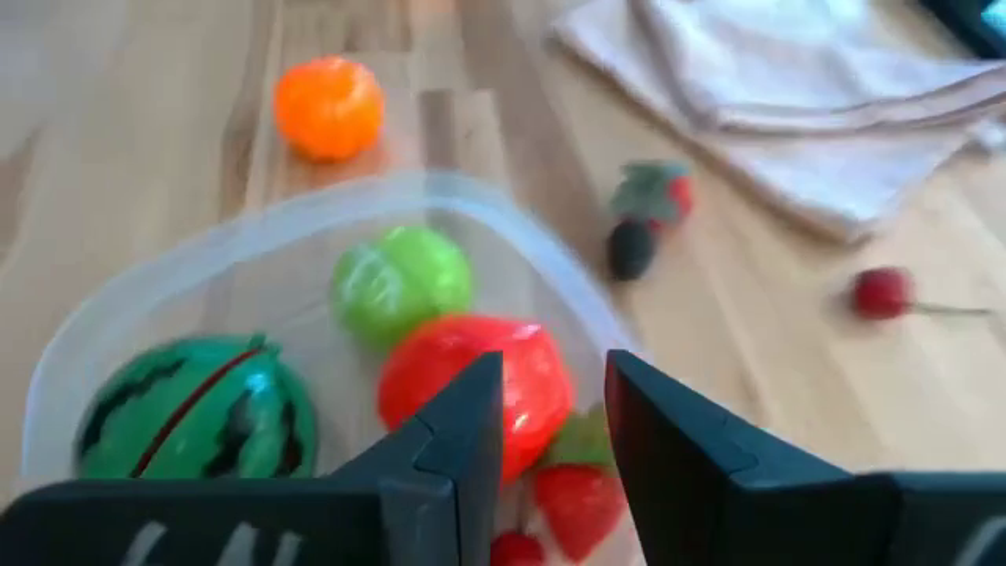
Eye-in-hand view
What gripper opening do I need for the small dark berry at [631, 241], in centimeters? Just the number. 2.0
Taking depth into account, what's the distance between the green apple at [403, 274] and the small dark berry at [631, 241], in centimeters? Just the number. 10.6
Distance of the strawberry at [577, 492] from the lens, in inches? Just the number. 6.0
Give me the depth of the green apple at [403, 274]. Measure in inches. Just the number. 6.8
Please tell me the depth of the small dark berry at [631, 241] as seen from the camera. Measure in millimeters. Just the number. 228
